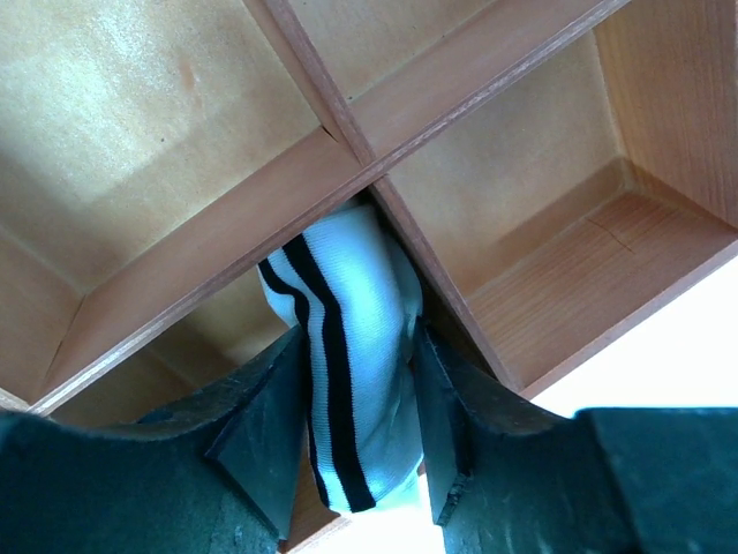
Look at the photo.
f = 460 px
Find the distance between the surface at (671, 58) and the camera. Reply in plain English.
The depth of the surface at (671, 58) is 11.4 cm.
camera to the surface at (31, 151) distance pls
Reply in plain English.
In this image, the depth of the surface at (31, 151) is roughly 10.4 cm.
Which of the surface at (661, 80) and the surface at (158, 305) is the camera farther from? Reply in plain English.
Out of the surface at (661, 80) and the surface at (158, 305), the one further from the camera is the surface at (661, 80).
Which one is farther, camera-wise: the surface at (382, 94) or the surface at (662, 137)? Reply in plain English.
Between the surface at (382, 94) and the surface at (662, 137), the greater distance from the camera belongs to the surface at (662, 137).
